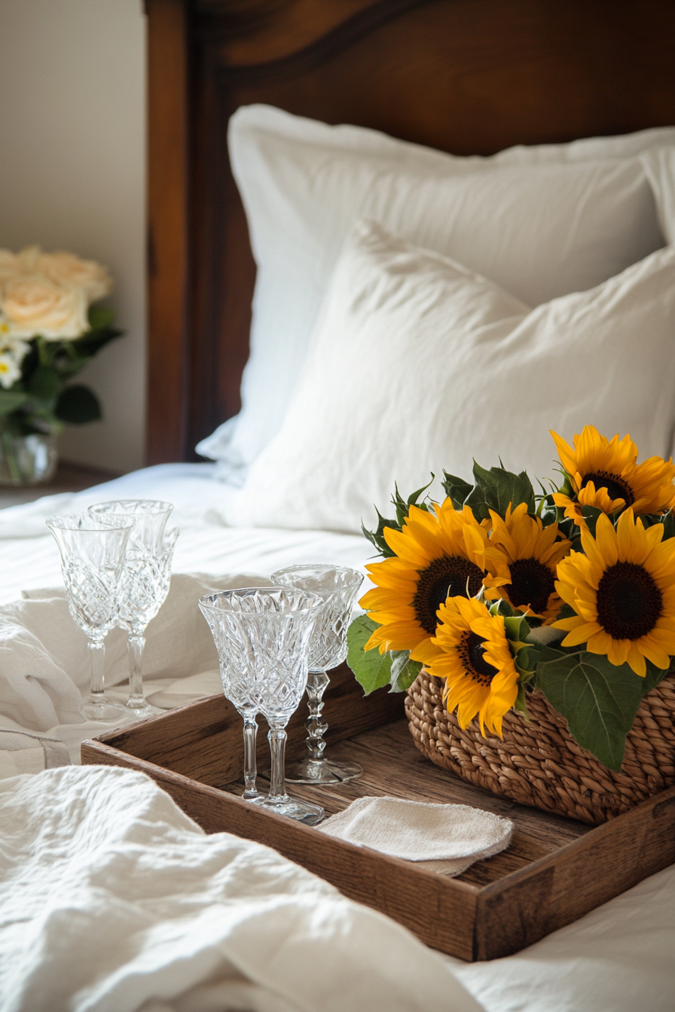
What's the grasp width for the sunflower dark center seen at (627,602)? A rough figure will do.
57 mm
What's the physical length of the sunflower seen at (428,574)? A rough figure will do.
134 mm
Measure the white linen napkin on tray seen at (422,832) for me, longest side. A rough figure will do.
142 mm
